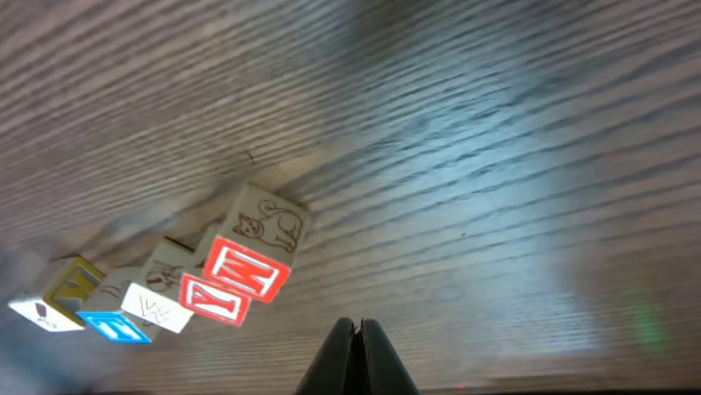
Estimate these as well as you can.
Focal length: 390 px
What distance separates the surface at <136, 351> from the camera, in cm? 30.5 cm.
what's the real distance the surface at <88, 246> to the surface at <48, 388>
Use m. 0.330 m.
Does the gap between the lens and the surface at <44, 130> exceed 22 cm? No.
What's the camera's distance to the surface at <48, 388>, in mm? 420 mm.
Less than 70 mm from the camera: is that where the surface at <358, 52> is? No.
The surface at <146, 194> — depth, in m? 0.176 m.
